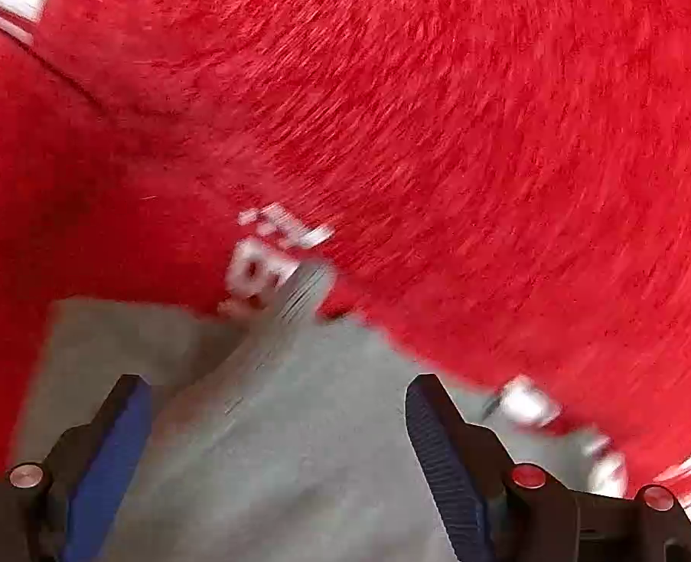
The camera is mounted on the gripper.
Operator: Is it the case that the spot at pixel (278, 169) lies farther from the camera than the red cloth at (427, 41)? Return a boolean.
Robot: true
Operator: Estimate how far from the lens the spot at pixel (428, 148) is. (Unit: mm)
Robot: Approximately 176 millimetres.
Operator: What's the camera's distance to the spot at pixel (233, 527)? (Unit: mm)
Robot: Around 162 millimetres.
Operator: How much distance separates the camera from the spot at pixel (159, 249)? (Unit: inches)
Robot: It's roughly 7.9 inches from the lens.
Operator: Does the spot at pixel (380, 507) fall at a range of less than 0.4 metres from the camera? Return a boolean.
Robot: true
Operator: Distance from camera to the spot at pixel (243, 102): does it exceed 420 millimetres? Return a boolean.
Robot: false
